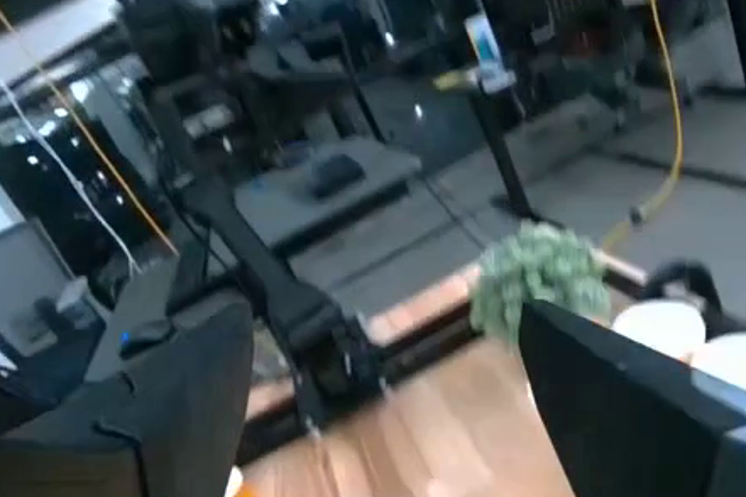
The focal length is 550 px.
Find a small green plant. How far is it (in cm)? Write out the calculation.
Position in the image: (540, 267)
Endpoints: (472, 297), (597, 260)
Apparent size = √((597 − 472)² + (297 − 260)²) = 130 px
Real size ≈ 14.0 cm
Distance from the camera = focal length × real size / apparent size = 550 × 14.0 / 130 = 59.2 cm
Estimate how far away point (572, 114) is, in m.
3.655
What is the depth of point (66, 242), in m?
3.604
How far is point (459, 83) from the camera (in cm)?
280.9
